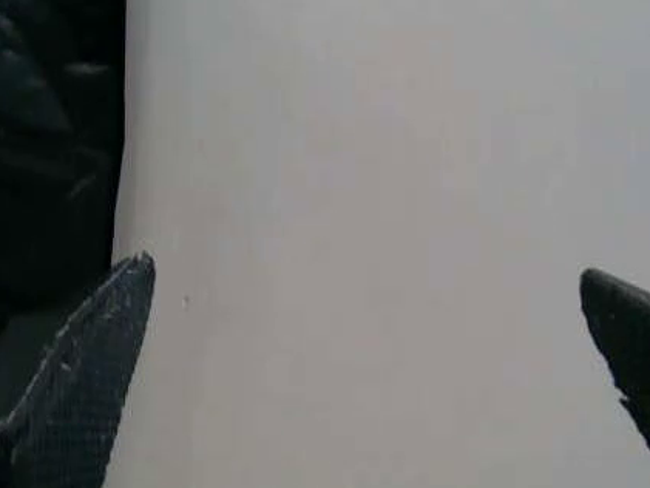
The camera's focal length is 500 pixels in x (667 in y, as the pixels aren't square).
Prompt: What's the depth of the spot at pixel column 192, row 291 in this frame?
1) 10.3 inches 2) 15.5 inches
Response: 2

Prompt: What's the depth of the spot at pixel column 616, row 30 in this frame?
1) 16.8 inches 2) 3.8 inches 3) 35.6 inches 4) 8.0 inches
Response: 1

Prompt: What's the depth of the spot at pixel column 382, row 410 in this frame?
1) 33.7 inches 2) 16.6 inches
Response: 2

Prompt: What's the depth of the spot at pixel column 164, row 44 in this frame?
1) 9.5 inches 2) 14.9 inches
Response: 2

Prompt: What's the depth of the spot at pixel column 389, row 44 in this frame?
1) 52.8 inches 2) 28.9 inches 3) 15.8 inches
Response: 3

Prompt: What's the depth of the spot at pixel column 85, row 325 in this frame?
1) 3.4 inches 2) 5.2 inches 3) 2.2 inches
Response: 1

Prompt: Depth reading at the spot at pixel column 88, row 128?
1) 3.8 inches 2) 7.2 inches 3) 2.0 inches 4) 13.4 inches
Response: 4

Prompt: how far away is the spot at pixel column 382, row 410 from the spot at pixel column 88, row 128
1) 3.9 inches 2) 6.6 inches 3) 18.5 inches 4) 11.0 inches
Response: 4

